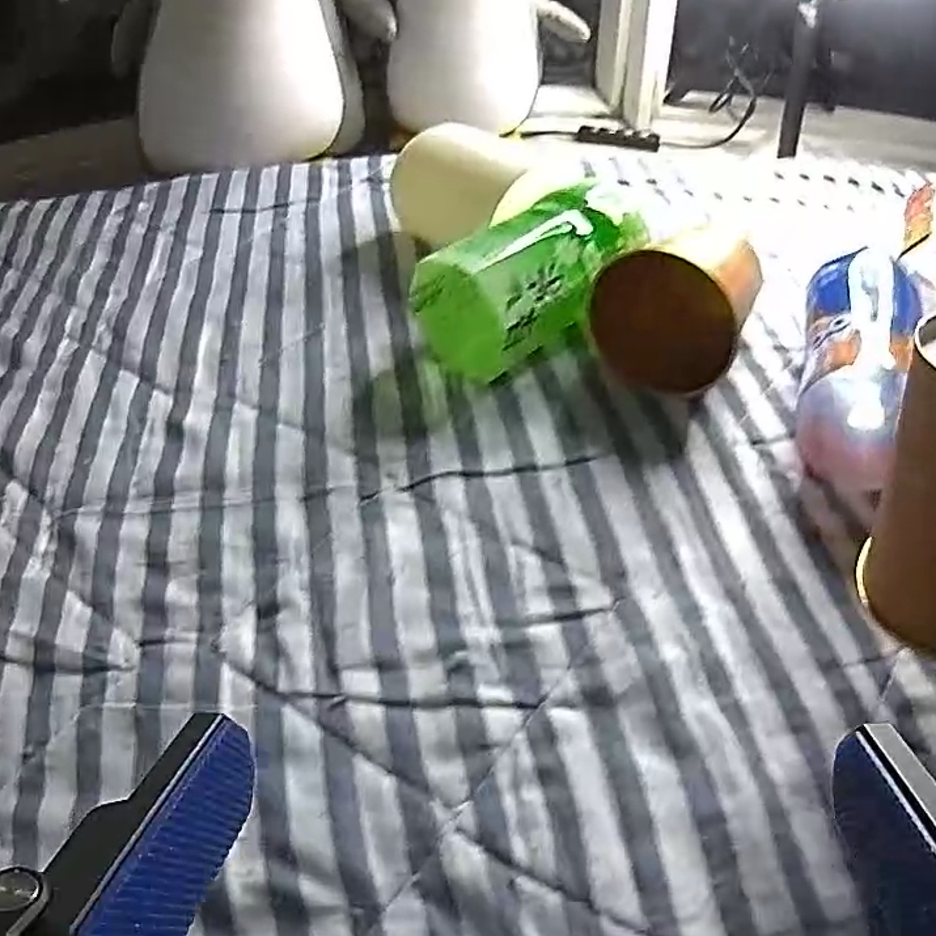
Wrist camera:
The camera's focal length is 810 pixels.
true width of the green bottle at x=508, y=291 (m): 0.062
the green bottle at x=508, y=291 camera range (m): 0.348
